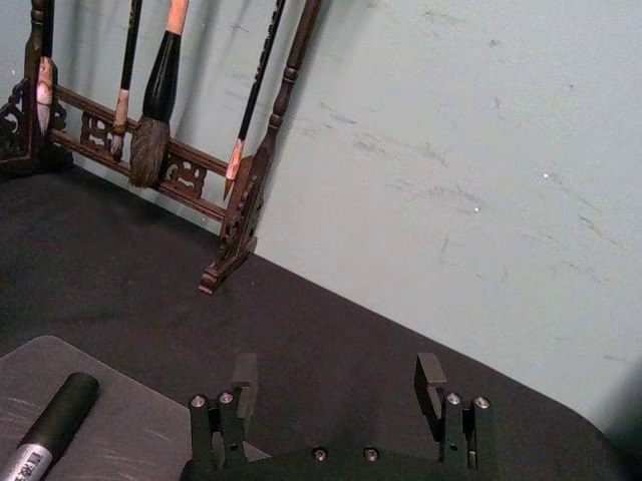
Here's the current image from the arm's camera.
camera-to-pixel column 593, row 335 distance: 36.8 cm
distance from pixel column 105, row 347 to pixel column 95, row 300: 5.1 cm
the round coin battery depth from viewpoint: Not in this picture
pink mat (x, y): Pink mat not visible
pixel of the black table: column 151, row 282
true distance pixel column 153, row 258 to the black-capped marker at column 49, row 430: 19.8 cm
